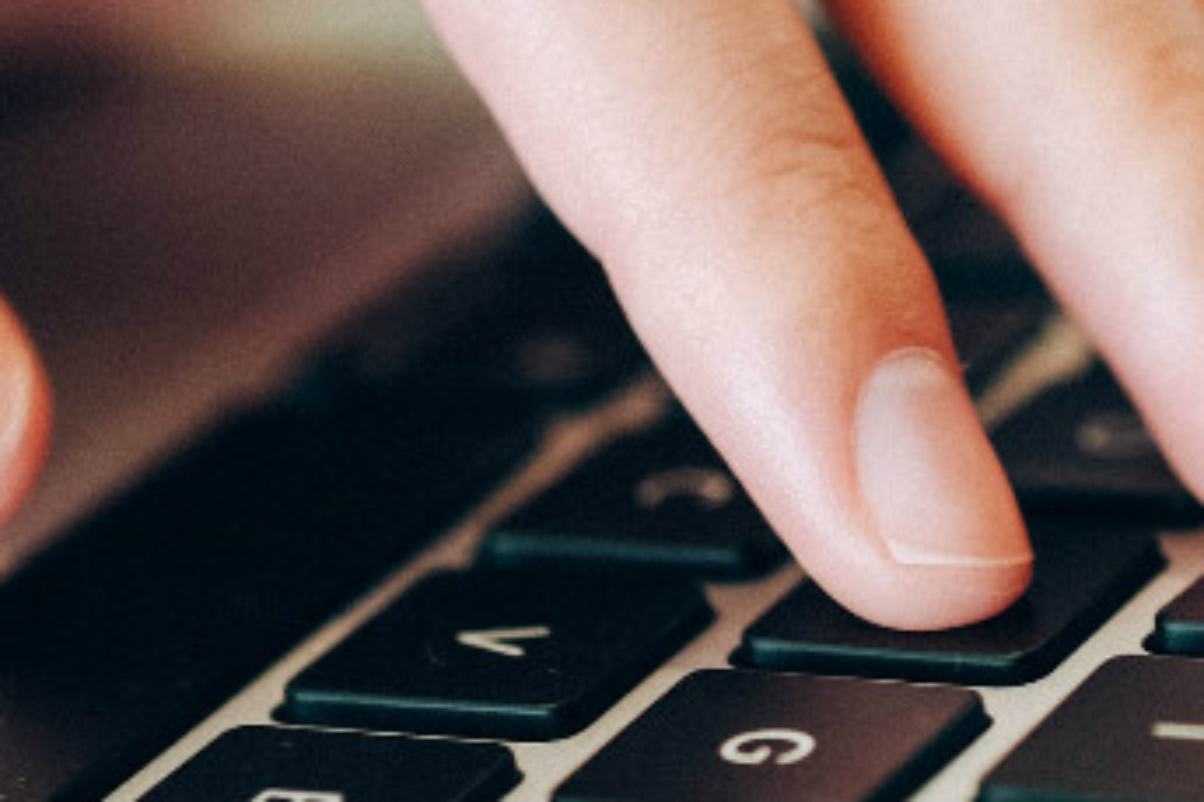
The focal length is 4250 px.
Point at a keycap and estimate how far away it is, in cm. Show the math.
Location: (498, 653)
Edges: (285, 698), (708, 614)
Size in the image = √((708 − 285)² + (698 − 614)²) = 431 px
Actual size ≈ 1.9 cm
Distance = focal length × actual size / size in the image = 4250 × 1.9 / 431 = 18.7 cm
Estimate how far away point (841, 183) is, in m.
0.202
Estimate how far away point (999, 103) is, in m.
0.213
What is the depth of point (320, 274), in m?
0.248
